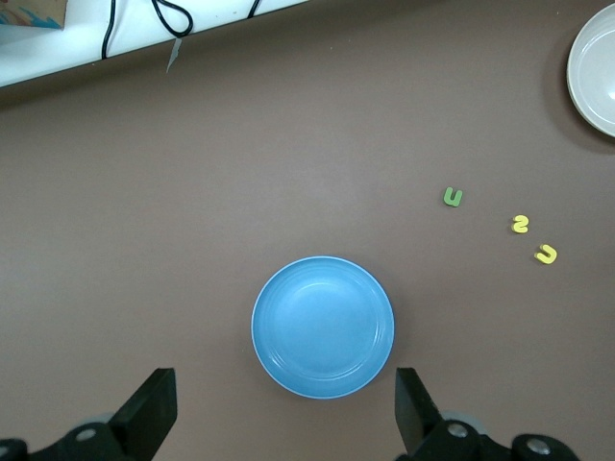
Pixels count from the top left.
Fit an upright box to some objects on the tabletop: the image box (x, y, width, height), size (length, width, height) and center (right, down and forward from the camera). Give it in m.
blue plate: [252, 256, 142, 143], [0.194, 0.193, 0.017], [0.022, 0.137, 0.529] m

